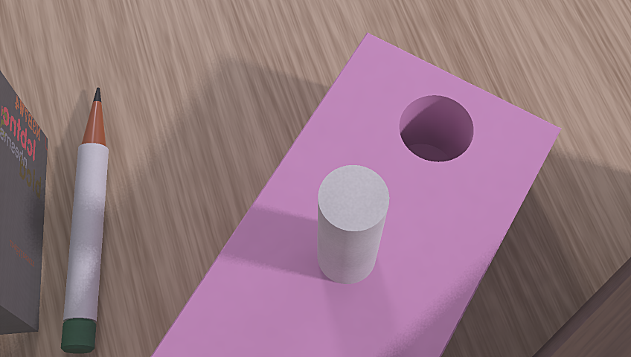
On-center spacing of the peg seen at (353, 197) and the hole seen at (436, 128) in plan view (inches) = 2
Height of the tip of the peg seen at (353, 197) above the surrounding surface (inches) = 2
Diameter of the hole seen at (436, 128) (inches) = 1
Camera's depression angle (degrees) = 67
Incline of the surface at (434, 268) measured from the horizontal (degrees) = 0
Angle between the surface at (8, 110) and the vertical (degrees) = 0
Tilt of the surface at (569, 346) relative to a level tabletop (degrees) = 0
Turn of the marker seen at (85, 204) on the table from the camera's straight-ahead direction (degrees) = 2
